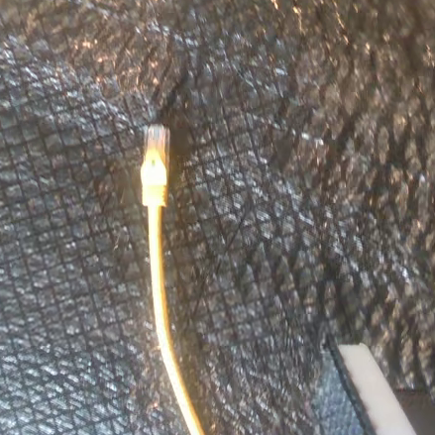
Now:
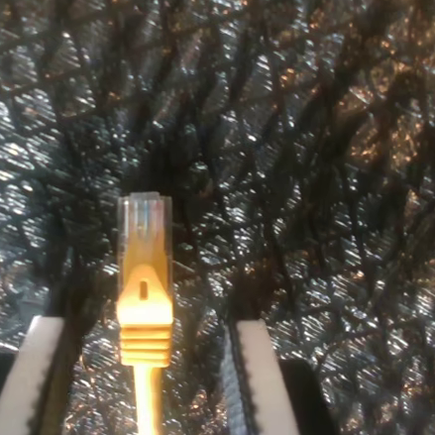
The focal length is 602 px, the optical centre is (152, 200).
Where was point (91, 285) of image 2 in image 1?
[130, 173]
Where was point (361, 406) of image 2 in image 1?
[264, 246]
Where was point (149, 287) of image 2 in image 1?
[155, 162]
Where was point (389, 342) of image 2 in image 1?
[275, 208]
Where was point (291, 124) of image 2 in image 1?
[221, 96]
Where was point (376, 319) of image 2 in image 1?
[267, 195]
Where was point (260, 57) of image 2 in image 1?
[206, 66]
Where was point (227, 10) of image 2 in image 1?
[192, 46]
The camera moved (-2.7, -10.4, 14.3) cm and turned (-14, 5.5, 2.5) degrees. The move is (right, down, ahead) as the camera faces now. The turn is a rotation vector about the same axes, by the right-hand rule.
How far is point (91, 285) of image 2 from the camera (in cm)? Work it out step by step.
Match in image 1: (130, 173)
Lens distortion: small
Without the rotation = (130, 173) rotated by (14, -5.5, -2.5) degrees = (65, 22)
Shift in y = 22 - 285 = -263 px
Pixels from centre = 22 - 200 = -178 px
Depth = (focal length * move down - pixels from centre * move ahead) / shift = (602 * (-10.4) - (-178) * 14.3) / (-263) = (-6260.8 - (-2545.4)) / (-263) = -3715.4 / (-263) = 14.1 cm
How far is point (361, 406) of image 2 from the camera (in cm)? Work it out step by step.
Match in image 1: (264, 246)
Lens distortion: small
Without the rotation = (264, 246) rotated by (14, -5.5, -2.5) degrees = (204, 94)
Shift in y = 94 - 406 = -312 px
Pixels from centre = 94 - 200 = -106 px
Depth = (focal length * move down - pixels from centre * move ahead) / shift = (602 * (-10.4) - (-106) * 14.3) / (-312) = (-6260.8 - (-1515.8)) / (-312) = -4745 / (-312) = 15.2 cm
